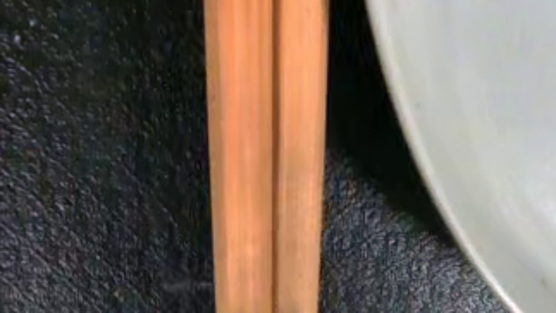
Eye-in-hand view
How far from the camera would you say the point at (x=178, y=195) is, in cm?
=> About 8.6 cm.
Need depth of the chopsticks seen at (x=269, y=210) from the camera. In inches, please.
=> About 3.1 in.
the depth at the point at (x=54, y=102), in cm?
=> About 8.1 cm.
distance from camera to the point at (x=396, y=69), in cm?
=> About 7.9 cm.
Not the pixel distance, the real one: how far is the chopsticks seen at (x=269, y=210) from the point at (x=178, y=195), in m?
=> About 0.016 m.
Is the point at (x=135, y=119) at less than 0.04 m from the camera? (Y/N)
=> N.
